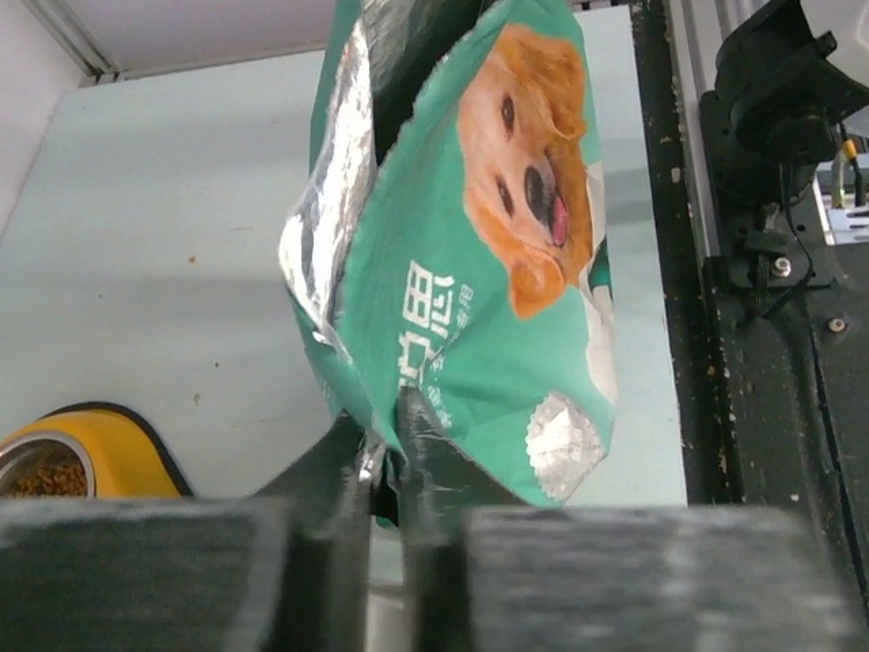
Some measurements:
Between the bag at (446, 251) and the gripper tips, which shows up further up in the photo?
The bag at (446, 251).
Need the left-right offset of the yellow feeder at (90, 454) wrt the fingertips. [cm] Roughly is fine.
25 left
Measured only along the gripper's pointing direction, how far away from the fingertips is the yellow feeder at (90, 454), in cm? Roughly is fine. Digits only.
14
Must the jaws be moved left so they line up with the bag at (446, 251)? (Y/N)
N.
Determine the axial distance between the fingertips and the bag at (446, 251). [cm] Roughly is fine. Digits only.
5
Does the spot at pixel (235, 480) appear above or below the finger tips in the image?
Below.
